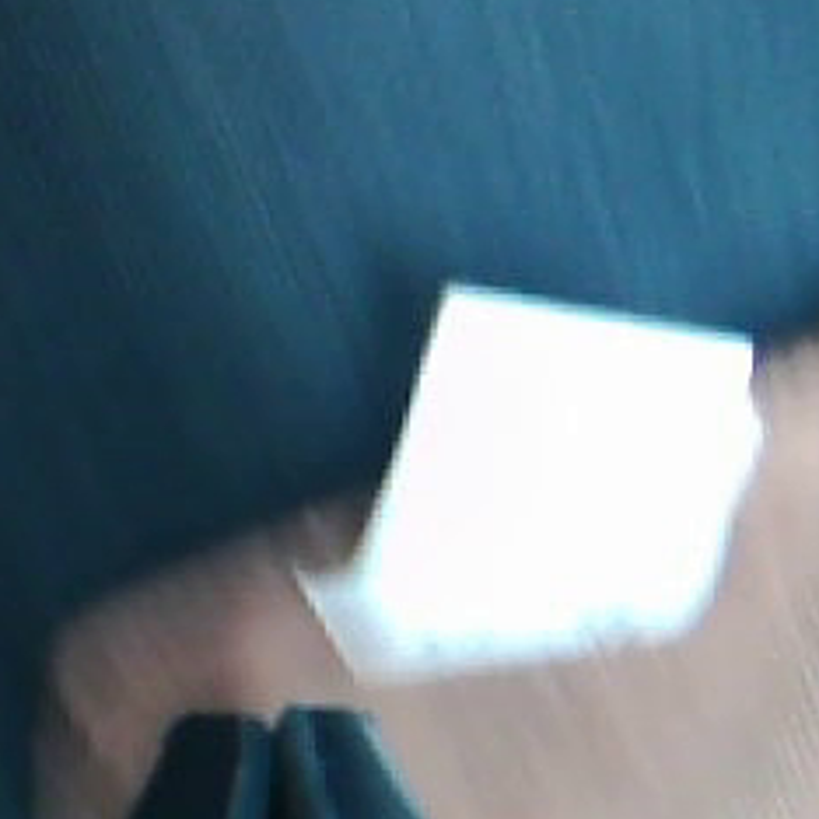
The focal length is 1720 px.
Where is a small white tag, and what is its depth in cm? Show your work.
Pixel: (575, 453)
Opposite edges: (501, 664), (568, 307)
Size in pixels = sqrt((568 - 501)**2 + (664 - 307)**2) = 363 px
Physical size ~ 3.6 cm
Distance from the camera = focal length * physical size / size in pixels = 1720 * 3.6 / 363 = 17.1 cm
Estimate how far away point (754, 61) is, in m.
0.175
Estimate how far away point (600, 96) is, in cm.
17.2
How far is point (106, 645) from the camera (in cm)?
16.0
